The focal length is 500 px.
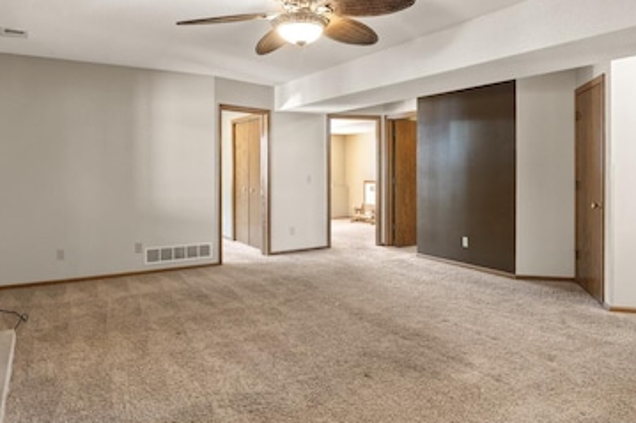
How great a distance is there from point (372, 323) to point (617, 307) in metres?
2.18

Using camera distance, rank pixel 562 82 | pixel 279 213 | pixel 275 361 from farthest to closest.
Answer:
pixel 279 213
pixel 562 82
pixel 275 361

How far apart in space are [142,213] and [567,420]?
5.05 meters

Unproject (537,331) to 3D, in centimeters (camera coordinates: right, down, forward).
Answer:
(170, 92, 386)

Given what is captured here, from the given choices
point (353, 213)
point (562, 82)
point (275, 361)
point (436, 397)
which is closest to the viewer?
point (436, 397)

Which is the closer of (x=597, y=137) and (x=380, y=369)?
(x=380, y=369)

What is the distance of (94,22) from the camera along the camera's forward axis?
13.5 ft

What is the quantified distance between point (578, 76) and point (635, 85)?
3.62ft

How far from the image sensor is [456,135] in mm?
6422

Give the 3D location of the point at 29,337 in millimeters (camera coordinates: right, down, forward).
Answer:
(-2125, 917, 3950)

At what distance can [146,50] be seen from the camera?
510 centimetres

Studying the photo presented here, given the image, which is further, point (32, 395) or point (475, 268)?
point (475, 268)

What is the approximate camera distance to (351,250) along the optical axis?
7745 mm

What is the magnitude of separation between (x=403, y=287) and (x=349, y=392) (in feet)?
8.49

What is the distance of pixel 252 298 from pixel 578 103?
398cm

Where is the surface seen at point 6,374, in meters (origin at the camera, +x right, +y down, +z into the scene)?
(-1.42, 0.74, 2.47)

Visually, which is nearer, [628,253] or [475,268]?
[628,253]

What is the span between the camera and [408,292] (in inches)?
202

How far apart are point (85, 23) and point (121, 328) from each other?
250 cm

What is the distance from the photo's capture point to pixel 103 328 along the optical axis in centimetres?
416

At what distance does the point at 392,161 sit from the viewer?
26.9 feet

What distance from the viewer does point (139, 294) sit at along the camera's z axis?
5.22 metres

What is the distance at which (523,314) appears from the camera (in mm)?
4332
